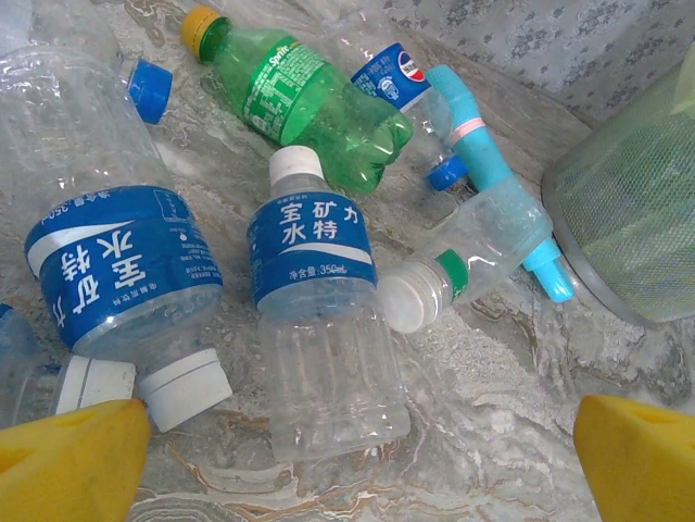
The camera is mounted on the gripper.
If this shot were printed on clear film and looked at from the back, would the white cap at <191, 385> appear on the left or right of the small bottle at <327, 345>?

right

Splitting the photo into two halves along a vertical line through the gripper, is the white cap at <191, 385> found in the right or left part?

left

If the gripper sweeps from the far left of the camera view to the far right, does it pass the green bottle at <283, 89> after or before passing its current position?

before

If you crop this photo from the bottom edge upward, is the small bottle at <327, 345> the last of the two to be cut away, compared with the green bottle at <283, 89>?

no

